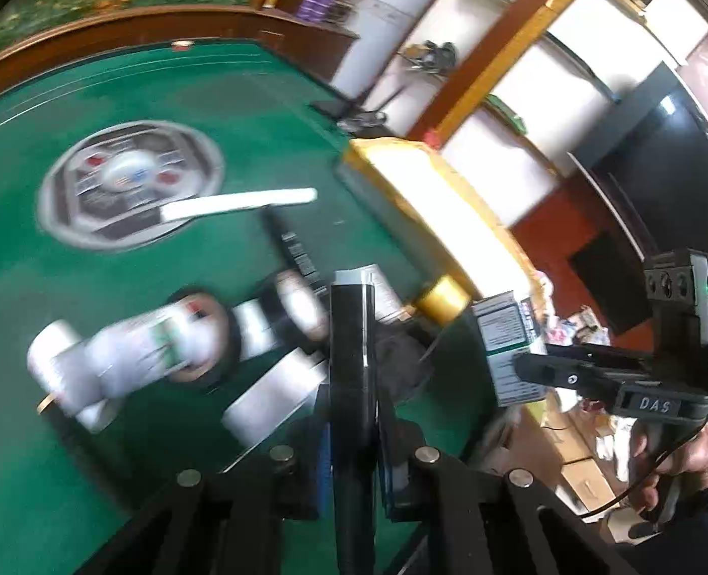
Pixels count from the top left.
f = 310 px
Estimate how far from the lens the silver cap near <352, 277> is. about 11.1 cm
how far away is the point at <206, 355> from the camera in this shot about 14.3 cm
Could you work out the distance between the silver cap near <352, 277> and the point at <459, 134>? about 144.5 cm
